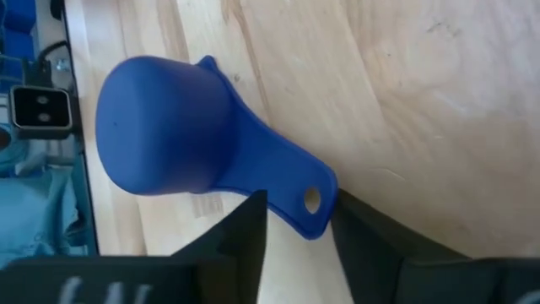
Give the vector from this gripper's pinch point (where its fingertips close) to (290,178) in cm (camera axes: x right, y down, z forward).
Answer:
(-0.3, -0.9, 0.3)

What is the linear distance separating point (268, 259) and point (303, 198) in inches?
1.66

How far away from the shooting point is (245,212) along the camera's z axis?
0.271 ft

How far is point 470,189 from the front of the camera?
0.081m

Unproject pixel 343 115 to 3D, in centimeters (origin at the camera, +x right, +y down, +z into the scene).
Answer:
(2.8, -1.5, 10.4)

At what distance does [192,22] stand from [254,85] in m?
0.062

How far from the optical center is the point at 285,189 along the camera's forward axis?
11.3 cm

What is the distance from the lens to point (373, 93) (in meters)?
0.097

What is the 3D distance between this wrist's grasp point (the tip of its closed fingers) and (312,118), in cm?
3.4

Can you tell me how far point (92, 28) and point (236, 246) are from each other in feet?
0.882

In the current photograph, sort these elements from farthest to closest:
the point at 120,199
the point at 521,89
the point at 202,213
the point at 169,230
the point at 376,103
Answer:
the point at 120,199
the point at 169,230
the point at 202,213
the point at 376,103
the point at 521,89

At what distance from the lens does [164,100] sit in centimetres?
10.9

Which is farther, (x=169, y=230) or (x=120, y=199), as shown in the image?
(x=120, y=199)

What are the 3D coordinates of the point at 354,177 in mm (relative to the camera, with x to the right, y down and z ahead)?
(31, 9, 103)

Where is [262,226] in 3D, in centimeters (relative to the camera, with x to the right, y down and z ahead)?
(-0.3, 2.3, 8.8)

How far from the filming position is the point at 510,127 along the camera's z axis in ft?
0.246

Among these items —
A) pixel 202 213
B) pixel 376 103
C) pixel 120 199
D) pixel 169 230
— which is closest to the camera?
pixel 376 103

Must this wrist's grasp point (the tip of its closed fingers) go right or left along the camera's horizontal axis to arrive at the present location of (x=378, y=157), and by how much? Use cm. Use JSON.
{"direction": "right", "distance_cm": 2.7}

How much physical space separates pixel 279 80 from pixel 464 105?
70 mm

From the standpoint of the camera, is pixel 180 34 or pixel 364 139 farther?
pixel 180 34

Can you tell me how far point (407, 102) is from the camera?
0.091m

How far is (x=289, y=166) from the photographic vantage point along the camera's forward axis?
11.2cm

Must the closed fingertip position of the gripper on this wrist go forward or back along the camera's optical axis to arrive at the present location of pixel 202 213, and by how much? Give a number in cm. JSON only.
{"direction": "forward", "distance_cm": 5.0}

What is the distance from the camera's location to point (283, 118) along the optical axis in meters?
0.121

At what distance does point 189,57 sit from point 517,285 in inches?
6.50

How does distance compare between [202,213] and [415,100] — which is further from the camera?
[202,213]

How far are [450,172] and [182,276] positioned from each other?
8.3cm
